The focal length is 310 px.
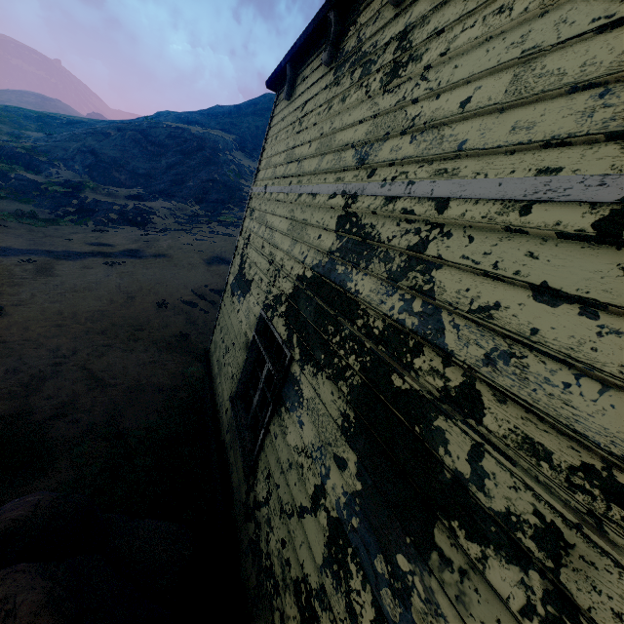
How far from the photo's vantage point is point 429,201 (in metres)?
1.86

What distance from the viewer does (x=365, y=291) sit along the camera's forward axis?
2266 mm

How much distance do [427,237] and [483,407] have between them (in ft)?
3.19

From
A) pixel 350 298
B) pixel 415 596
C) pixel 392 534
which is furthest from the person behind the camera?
pixel 350 298

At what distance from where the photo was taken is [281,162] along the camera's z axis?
507 cm

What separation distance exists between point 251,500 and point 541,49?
4.15 meters

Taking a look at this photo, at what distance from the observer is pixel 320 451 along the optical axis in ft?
7.81

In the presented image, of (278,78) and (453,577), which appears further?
(278,78)

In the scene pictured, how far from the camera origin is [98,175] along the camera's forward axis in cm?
2759

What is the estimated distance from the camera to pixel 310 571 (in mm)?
2186

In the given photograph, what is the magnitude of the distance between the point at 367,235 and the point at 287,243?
1.84 metres

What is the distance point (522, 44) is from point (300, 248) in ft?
8.00

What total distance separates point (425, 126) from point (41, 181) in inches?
1186

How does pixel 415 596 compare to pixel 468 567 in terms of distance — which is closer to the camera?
pixel 468 567

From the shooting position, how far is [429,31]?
7.17 ft

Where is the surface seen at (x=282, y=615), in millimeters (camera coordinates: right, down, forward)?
(-229, 2340, 2404)

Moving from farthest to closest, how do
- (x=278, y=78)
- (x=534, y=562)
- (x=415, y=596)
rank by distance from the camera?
(x=278, y=78), (x=415, y=596), (x=534, y=562)

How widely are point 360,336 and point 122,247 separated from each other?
16.6 m

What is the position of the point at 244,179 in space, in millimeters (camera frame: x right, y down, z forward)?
(-6149, -11989, 28312)

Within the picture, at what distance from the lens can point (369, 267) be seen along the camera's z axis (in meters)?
2.27

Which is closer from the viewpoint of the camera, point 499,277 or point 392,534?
point 499,277

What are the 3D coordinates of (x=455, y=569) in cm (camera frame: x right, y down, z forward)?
(60, 107, 129)

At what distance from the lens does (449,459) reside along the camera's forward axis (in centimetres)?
140
